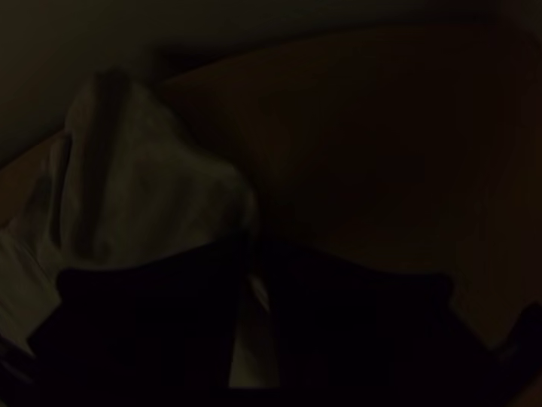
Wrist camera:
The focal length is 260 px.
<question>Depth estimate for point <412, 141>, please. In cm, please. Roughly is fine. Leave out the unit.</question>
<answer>12</answer>
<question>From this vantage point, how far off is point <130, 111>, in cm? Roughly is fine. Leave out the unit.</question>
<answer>12</answer>
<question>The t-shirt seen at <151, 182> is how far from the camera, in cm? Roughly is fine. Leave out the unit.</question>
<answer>11</answer>
